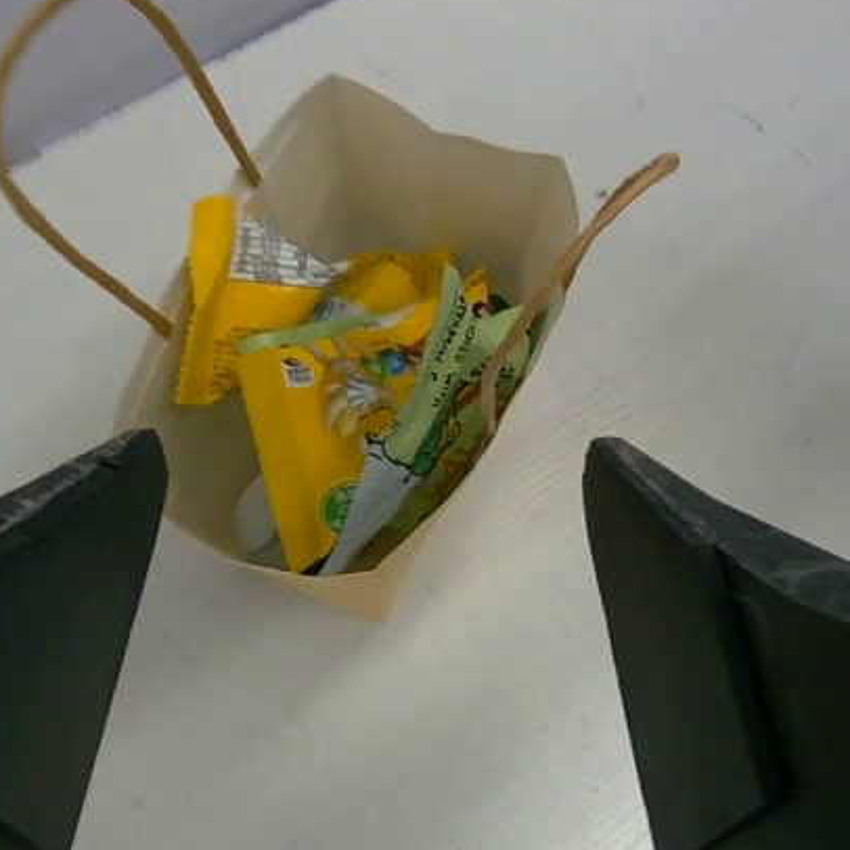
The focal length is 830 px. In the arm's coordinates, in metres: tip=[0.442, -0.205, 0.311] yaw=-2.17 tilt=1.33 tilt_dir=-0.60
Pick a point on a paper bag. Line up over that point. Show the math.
Paper bag: pixel (352, 174)
Where the gripper would land: (381, 561)
Gap right in the picture ≈ -0.012 m
Gap up in the picture ≈ 0.135 m
Picture right, in the arm's axes = (cos(yaw), sin(yaw)) = (cos(-2.17), sin(-2.17)) = (-0.564, -0.826)
Picture up, in the arm's axes = (-sin(yaw), cos(yaw)) = (0.826, -0.564)
Move = gap right × picture right + gap up × picture up = -0.012 × (-0.564, -0.826) + 0.135 × (0.826, -0.564) = (0.118, -0.066) m
New position = tip + move = (0.442, -0.205) + (0.118, -0.066) = (0.560, -0.271) m
Length of the move = √(0.118² + (-0.066)²) = 0.135 m
Lined up before moving (within 0.02 m)? 0.135 ≥ 0.02, so no
